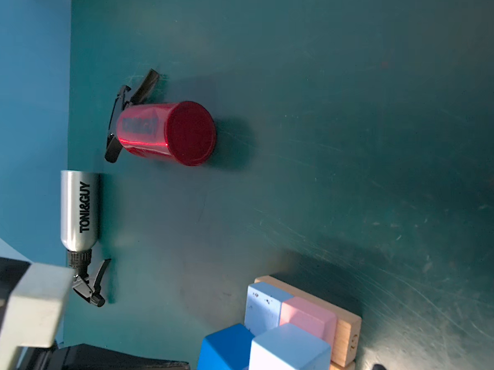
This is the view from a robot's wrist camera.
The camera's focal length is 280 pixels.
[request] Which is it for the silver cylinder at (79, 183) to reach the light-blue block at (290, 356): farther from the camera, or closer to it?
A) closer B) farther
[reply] A) closer
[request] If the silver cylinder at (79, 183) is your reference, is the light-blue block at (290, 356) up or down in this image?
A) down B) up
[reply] A) down
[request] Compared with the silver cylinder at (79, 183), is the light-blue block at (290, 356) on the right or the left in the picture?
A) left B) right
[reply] B) right
